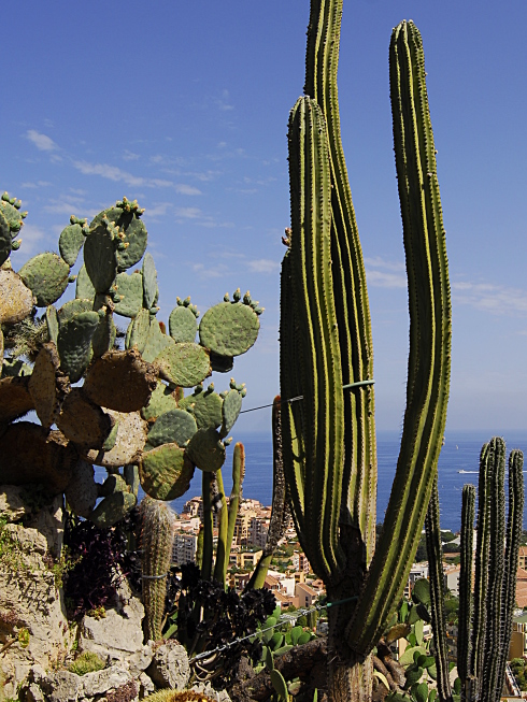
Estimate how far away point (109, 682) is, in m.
4.29
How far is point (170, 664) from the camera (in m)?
4.67
